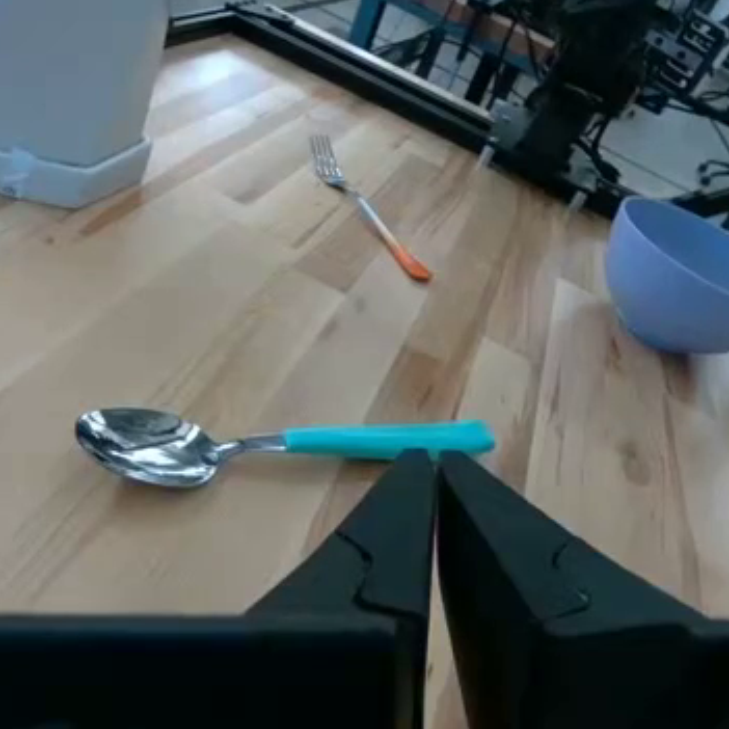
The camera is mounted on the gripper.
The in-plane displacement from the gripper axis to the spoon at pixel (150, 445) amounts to 100 mm left and 61 mm down.
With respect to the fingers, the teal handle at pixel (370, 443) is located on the left.
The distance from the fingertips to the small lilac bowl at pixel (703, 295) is 401 mm.
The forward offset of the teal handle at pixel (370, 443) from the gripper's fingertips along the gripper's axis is 181 mm.
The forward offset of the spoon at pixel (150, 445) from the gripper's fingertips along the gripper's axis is 136 mm.
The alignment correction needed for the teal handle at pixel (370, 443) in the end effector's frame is 17 mm left and 82 mm down.
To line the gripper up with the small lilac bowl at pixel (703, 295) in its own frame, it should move 203 mm right and 52 mm down.
